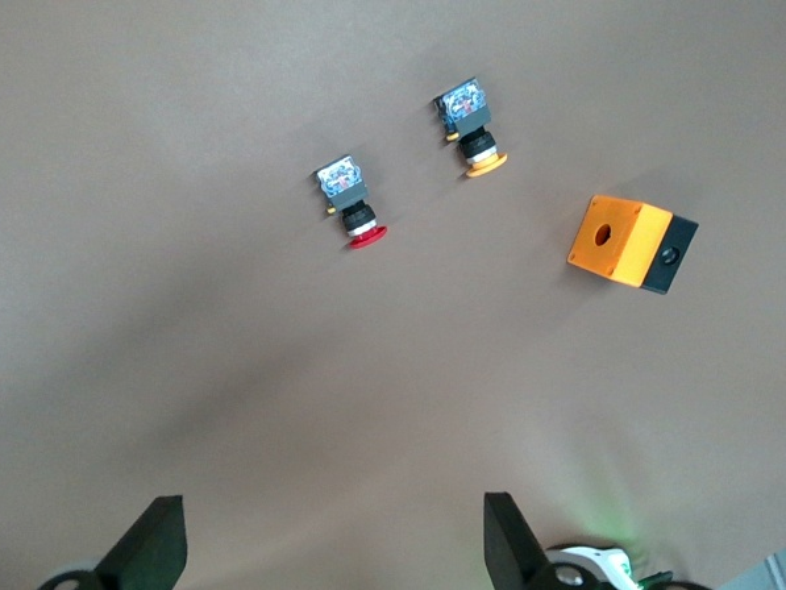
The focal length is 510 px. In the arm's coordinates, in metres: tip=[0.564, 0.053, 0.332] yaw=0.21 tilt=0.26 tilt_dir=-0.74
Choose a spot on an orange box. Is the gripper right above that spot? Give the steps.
Orange box: pixel (631, 240)
Spot straight below the gripper: (296, 268)
Gap right in the picture: about 0.294 m
Gap up in the picture: about 0.028 m
Picture right, in the arm's axes = (cos(yaw), sin(yaw)) = (cos(0.21), sin(0.21)) = (0.978, 0.208)
Picture up, in the arm's axes = (-sin(yaw), cos(yaw)) = (-0.208, 0.978)
Move = gap right * picture right + gap up * picture up = 0.294 * (0.978, 0.208) + 0.028 * (-0.208, 0.978) = (0.282, 0.089) m
Goal = tip + move = (0.564, 0.053) + (0.282, 0.089) = (0.846, 0.142) m
Length of the move = sqrt(0.282^2 + 0.089^2) = 0.296 m
Lined up (within 0.02 m)? 0.296 >= 0.02, so no
